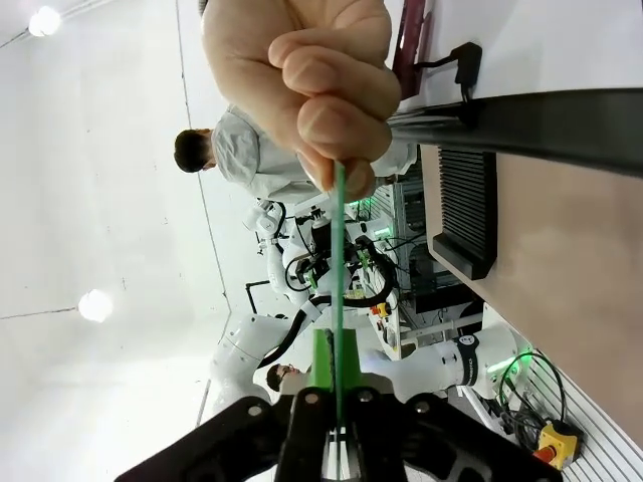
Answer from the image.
Input: The surface at (121, 404) — depth (feet)? Just the number.
Output: 11.5
Input: The surface at (393, 251) — depth (feet)? Just the number.
Output: 6.0
Input: The surface at (571, 289) — depth (feet)? Just the number.
Output: 1.2
Input: The surface at (550, 318) — depth (feet)? Just the number.
Output: 1.4
Input: The surface at (23, 247) — depth (feet)? Just the number.
Output: 14.4
Input: The surface at (97, 15) — depth (feet)? Just the number.
Output: 13.0
Input: How far away does the surface at (88, 375) sit from the point where this was shot (feet)? Just the number.
Output: 13.2
